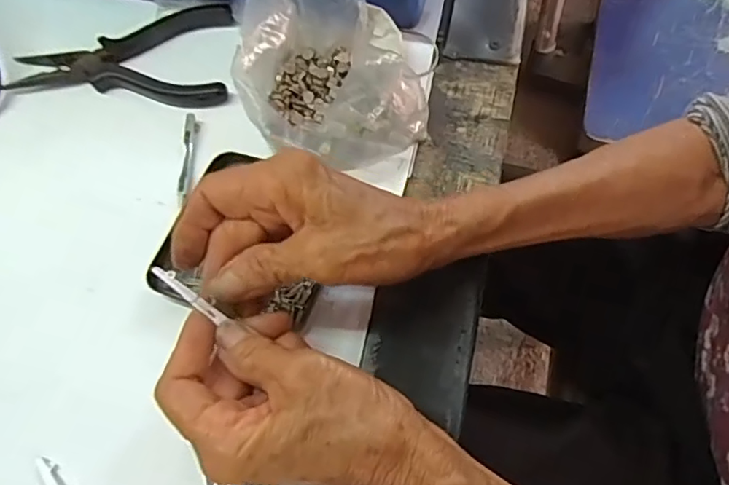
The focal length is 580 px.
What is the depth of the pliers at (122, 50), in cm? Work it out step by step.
Edges: (10, 83), (229, 96)
True size across the view ≈ 15.1 cm
Size in pixels = √((229 - 10)² + (96 - 83)²) = 219 px
Distance = focal length · true size / size in pixels = 580 · 15.1 / 219 = 40.0 cm
